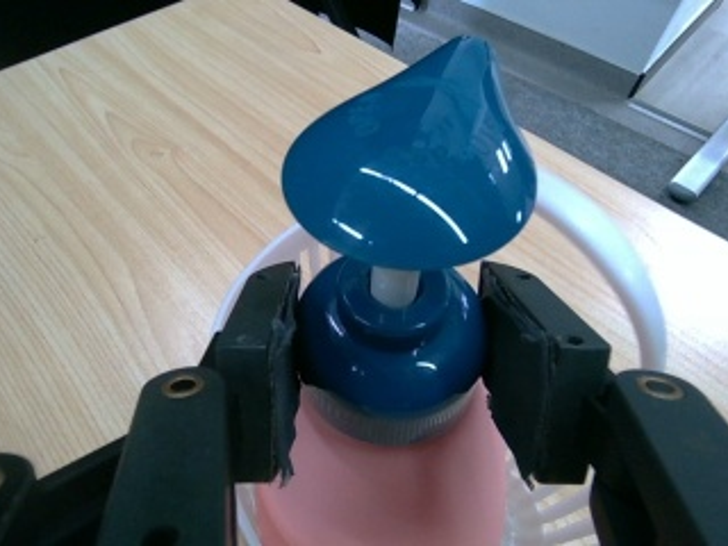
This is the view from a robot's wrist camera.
Is pixel (706, 317) located more distant from the camera compared to pixel (103, 485)?
Yes
Give me the depth of pixel (98, 474). (Unit: cm)
Approximately 6.3 centimetres
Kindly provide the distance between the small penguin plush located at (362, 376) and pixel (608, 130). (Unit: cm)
Not in this picture
Where in the image can you see the pink pump bottle?
(387, 478)
What's the distance to the white plastic basket located at (601, 249) from the camera position (cm)?
Approximately 11.1 centimetres
